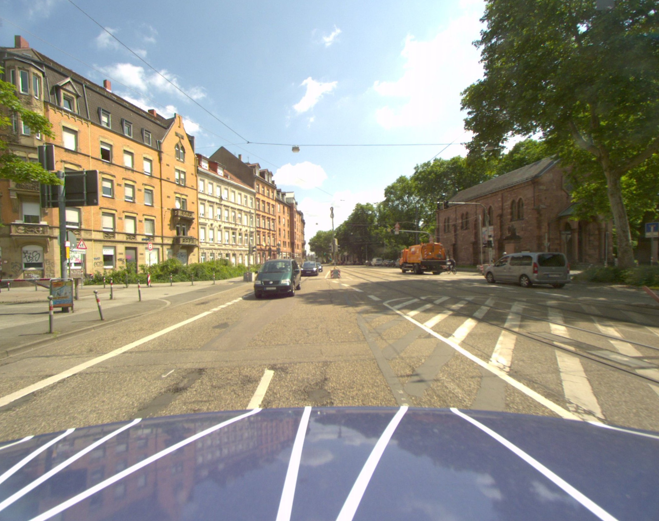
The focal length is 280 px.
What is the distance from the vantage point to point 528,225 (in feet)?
109

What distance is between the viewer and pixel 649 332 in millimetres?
6854

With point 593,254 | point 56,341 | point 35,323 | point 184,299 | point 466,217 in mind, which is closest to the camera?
point 56,341

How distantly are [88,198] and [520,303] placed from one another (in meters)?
16.0

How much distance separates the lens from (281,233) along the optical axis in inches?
2521

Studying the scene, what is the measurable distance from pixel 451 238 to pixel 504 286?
31.0 m

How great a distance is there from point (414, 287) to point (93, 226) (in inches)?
1122

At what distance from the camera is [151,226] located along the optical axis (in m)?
31.1

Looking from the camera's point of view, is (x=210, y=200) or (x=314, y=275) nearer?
(x=314, y=275)

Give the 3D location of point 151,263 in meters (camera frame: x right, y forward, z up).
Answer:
(-20.46, 30.93, -0.31)

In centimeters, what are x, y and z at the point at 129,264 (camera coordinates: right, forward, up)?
(-1749, 2347, -37)

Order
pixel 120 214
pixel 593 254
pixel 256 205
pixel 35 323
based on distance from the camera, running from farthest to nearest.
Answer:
pixel 256 205, pixel 593 254, pixel 120 214, pixel 35 323

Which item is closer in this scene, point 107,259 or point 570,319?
point 570,319

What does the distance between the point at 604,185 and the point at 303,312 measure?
2126cm

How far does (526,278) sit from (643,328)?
7.70 m

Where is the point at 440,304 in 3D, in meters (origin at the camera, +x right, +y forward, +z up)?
(4.17, 11.10, -1.68)

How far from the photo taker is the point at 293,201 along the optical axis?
71041mm

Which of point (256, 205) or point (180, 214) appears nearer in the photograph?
point (180, 214)

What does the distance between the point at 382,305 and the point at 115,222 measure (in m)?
28.9

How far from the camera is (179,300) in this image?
43.5 ft

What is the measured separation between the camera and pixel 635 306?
407 inches

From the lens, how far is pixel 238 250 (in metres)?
46.7

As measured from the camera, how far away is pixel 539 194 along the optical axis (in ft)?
104
